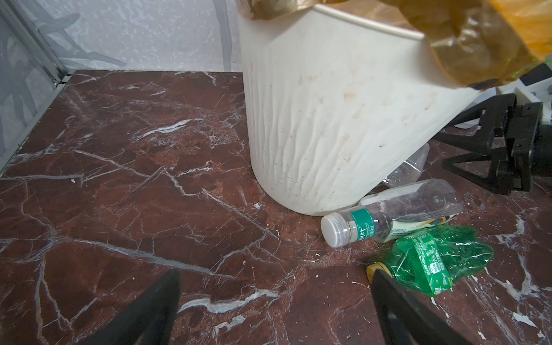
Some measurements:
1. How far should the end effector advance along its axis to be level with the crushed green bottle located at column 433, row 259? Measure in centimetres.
Around 10.8 cm.
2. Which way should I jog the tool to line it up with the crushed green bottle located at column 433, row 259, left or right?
Right.
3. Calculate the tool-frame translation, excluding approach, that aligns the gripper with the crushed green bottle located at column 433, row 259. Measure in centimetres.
Right: 20.2 cm and down: 11.4 cm.
